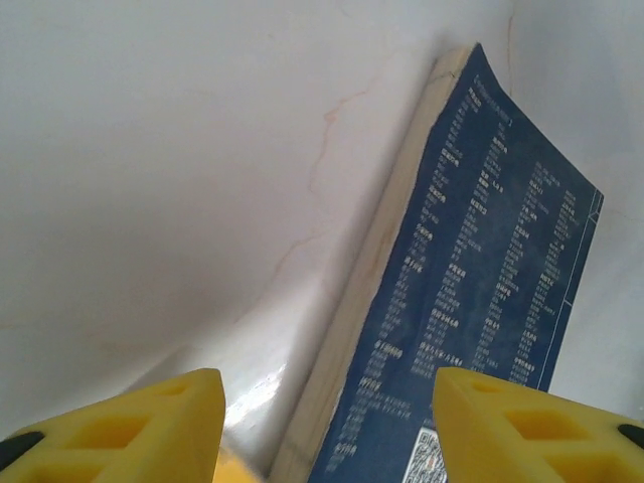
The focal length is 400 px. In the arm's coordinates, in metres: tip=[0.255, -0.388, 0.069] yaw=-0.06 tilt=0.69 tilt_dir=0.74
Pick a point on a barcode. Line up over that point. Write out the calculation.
Barcode: pixel (426, 467)
Going straight down, the gripper lands at: (259, 346)
Gap right in the image ≈ 0.067 m
Gap up in the image ≈ -0.056 m
Image right, in the arm's axes = (cos(yaw), sin(yaw)) = (cos(-0.06), sin(-0.06)) = (0.998, -0.060)
Image up, in the arm's axes = (-sin(yaw), cos(yaw)) = (0.060, 0.998)
Move = gap right × image right + gap up × image up = 0.067 × (0.998, -0.060) + (-0.056) × (0.060, 0.998) = (0.064, -0.060) m
New position = tip + move = (0.255, -0.388) + (0.064, -0.060) = (0.319, -0.448) m
Distance to move = √(0.064² + (-0.060)²) = 0.088 m
Lined up before the move (within 0.02 m)? 0.088 ≥ 0.02, so no
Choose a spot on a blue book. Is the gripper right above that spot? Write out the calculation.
Blue book: pixel (466, 276)
Going straight down, the gripper lands at: (259, 346)
Gap right in the image ≈ 0.088 m
Gap up in the image ≈ 0.021 m
Image right, in the arm's axes = (cos(yaw), sin(yaw)) = (cos(-0.06), sin(-0.06)) = (0.998, -0.060)
Image up, in the arm's axes = (-sin(yaw), cos(yaw)) = (0.060, 0.998)
Move = gap right × image right + gap up × image up = 0.088 × (0.998, -0.060) + 0.021 × (0.060, 0.998) = (0.089, 0.016) m
New position = tip + move = (0.255, -0.388) + (0.089, 0.016) = (0.344, -0.372) m
Distance to move = √(0.089² + 0.016²) = 0.090 m
Lined up (within 0.02 m)? 0.090 ≥ 0.02, so no
